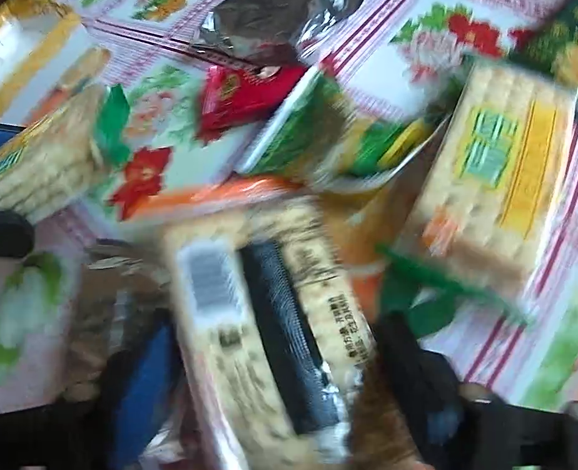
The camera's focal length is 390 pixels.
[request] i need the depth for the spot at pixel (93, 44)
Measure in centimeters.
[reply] About 25.4 cm from the camera.
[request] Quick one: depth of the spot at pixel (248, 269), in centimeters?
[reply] Estimated at 10.7 cm.
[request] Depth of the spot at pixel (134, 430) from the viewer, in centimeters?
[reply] Approximately 7.3 cm.
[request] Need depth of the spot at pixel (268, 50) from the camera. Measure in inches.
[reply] Depth: 6.5 in.
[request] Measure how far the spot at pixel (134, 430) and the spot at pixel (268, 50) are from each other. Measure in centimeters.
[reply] 16.1 cm or so.
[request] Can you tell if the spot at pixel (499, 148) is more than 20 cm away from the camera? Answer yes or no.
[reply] no
